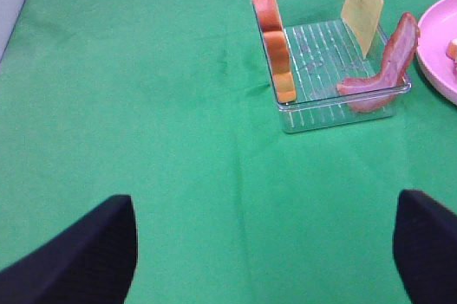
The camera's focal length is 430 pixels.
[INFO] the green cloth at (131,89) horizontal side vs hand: left
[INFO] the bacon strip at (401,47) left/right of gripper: right
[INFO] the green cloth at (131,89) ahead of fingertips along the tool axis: 38.2 cm
